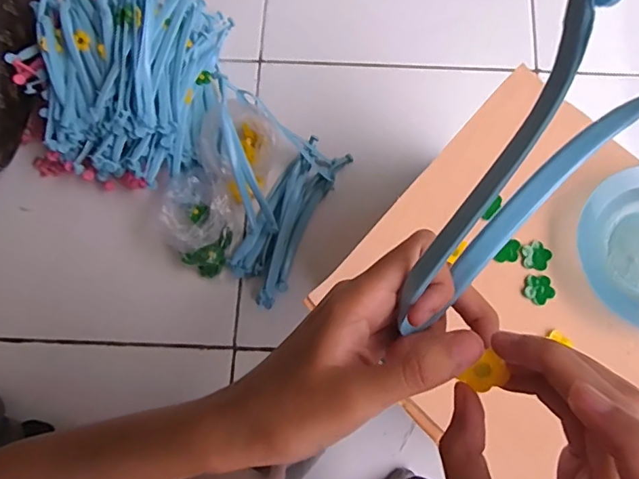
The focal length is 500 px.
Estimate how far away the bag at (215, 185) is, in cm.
63.7
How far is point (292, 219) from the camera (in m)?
0.640
